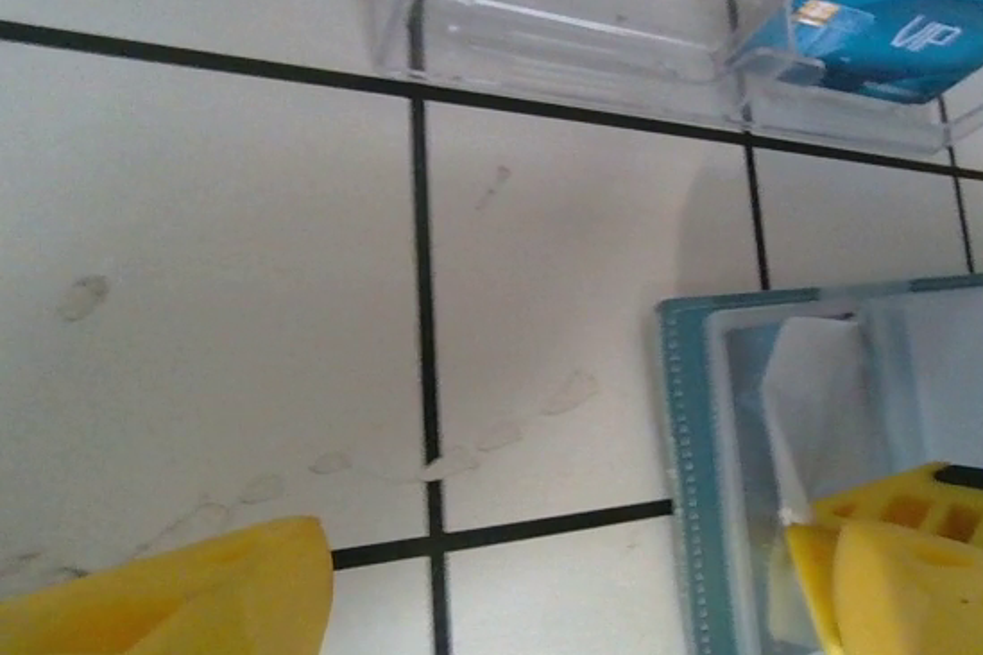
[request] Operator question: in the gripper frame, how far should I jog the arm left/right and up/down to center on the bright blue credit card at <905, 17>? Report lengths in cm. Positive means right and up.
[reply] (9.1, 5.5)
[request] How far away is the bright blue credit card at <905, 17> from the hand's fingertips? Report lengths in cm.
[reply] 17.7
